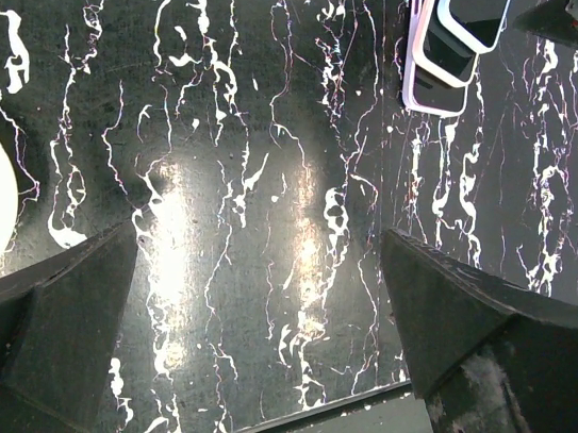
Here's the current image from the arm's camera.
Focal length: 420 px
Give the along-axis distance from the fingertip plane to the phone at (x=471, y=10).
Estimated 11.3 inches.
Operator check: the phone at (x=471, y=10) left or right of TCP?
Easy: right.
